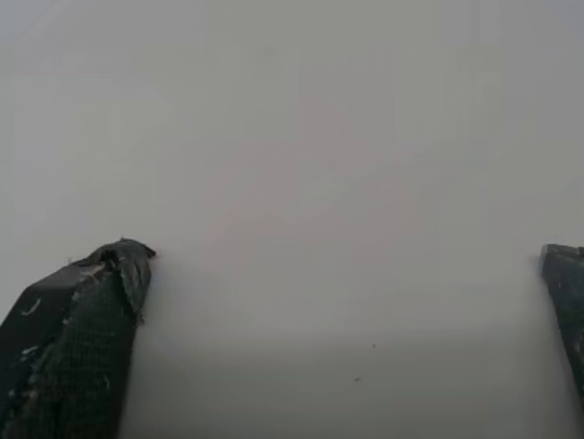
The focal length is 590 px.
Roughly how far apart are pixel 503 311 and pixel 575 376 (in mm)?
17

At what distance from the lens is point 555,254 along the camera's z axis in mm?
98

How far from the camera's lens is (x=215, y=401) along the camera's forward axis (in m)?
0.095

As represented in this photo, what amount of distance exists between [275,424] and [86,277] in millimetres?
38

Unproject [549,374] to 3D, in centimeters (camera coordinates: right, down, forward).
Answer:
(4.2, 2.6, 9.5)

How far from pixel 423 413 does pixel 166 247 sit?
53 millimetres

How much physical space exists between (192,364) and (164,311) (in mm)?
11

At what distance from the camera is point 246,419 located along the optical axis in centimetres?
9.4

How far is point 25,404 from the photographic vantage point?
0.061 m

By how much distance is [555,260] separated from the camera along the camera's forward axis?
0.096m

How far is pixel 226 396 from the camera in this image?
9.6 cm

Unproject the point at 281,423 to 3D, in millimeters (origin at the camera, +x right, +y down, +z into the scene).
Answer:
(-2, 33, 93)

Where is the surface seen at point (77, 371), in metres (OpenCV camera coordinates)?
(-0.027, 0.019, 0.073)

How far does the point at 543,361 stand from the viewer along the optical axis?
9.6 cm

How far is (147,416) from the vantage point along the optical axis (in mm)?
95

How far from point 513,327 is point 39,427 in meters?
0.074

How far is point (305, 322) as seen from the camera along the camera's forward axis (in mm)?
100

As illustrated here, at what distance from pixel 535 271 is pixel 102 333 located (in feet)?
0.238
